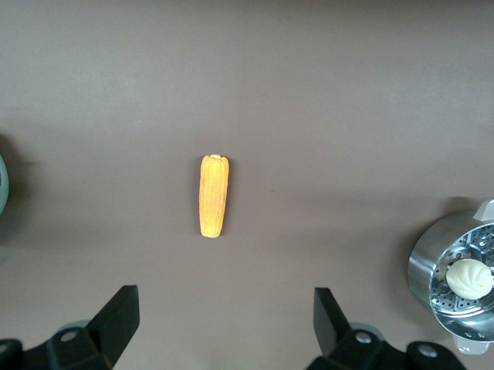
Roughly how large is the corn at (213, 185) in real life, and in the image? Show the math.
Actual size: about 15.6 cm
Opposite edges: (210, 237), (215, 154)
Apparent size = sqrt((215 - 210)^2 + (237 - 154)^2) = 83 px
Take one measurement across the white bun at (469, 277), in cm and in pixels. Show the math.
Actual size: about 7.9 cm
Opposite edges: (469, 259), (469, 299)
Apparent size = 299 - 259 = 40 px
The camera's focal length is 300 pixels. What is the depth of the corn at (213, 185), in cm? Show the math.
Depth = focal length * actual size / apparent size = 300 * 15.6 / 83 = 56.4 cm
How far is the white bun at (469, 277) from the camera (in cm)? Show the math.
Depth = focal length * actual size / apparent size = 300 * 7.9 / 40 = 59.2 cm
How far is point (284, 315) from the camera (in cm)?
63.3
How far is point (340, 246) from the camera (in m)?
0.606
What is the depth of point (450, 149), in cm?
57.3
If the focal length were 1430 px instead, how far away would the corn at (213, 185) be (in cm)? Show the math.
Depth = focal length * actual size / apparent size = 1430 * 15.6 / 83 = 268.8 cm
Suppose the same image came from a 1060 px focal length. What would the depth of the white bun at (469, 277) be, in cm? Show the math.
Depth = focal length * actual size / apparent size = 1060 * 7.9 / 40 = 209.3 cm
